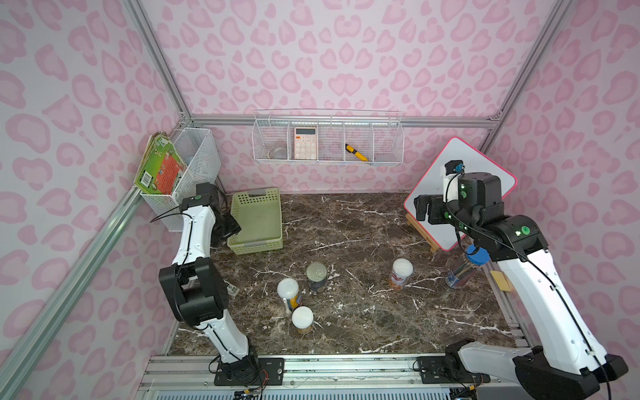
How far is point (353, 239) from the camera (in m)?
1.064
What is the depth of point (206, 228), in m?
0.573
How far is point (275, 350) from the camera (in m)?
0.793
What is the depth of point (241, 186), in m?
1.249
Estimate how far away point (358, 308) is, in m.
0.875
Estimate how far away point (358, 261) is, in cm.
99.1
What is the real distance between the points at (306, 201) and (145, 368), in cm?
82.2
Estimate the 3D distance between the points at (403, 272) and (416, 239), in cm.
26.7
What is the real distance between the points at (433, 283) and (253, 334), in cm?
66.1
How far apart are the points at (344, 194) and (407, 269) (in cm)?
52.1
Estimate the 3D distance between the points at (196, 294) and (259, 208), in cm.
71.0
